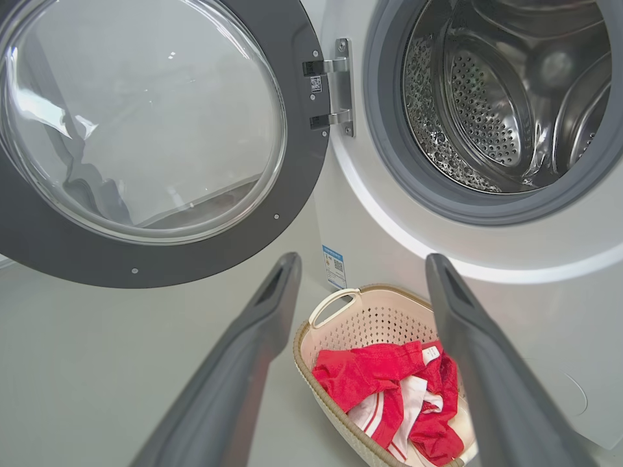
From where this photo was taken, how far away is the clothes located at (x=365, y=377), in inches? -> Approximately 18 in
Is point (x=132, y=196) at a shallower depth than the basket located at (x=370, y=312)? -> Yes
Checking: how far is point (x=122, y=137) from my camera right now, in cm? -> Approximately 37 cm
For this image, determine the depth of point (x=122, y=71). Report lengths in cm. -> Approximately 35 cm
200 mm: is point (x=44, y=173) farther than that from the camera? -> Yes
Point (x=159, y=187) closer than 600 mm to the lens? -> Yes
